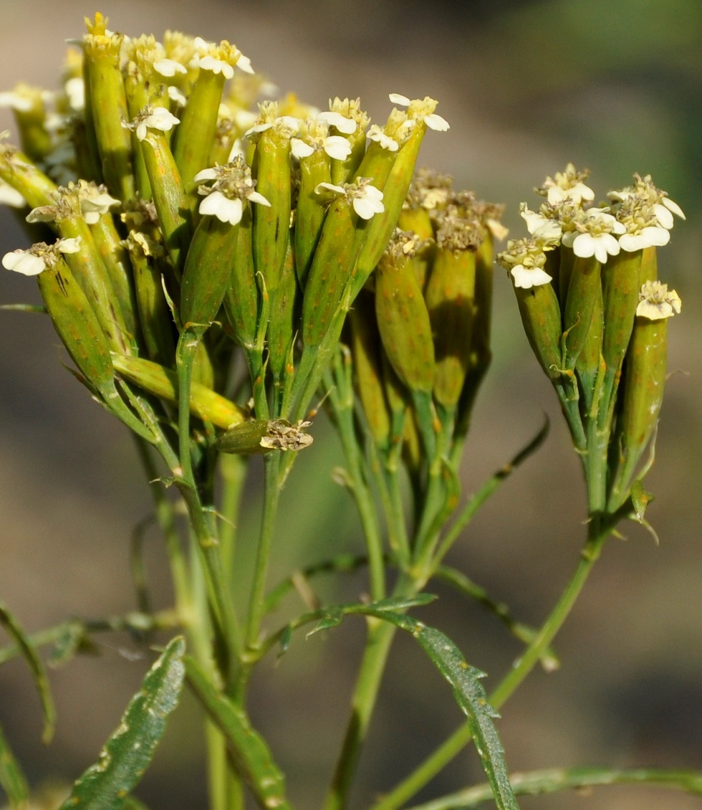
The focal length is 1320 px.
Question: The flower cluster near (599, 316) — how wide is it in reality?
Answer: 0.9 centimetres

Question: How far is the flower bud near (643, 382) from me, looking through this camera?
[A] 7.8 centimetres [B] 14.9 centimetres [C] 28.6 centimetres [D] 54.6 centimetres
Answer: [A] 7.8 centimetres

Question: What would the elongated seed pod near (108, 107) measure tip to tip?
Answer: 1.2 centimetres

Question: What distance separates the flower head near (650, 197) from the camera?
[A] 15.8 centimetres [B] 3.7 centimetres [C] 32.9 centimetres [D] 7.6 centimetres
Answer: [D] 7.6 centimetres

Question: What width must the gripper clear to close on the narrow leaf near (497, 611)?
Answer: 0.1 centimetres

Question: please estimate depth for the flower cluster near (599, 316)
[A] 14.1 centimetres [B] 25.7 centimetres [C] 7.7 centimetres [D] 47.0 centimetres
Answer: [C] 7.7 centimetres

